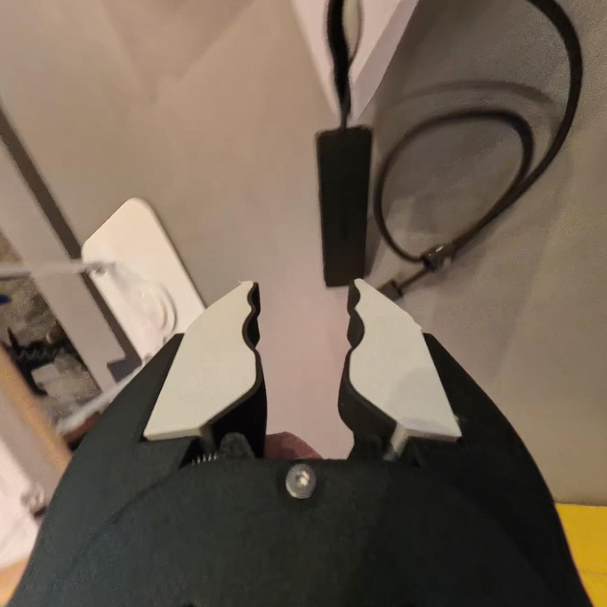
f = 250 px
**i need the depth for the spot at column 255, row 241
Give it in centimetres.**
Approx. 24.1 centimetres

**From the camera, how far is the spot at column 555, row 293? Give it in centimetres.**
Approx. 16.7 centimetres

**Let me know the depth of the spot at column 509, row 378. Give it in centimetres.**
Approx. 19.5 centimetres

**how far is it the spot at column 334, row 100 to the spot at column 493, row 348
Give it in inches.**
Approx. 7.8 inches

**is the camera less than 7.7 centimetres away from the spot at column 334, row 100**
No

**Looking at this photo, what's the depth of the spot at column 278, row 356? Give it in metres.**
Approx. 0.279 metres

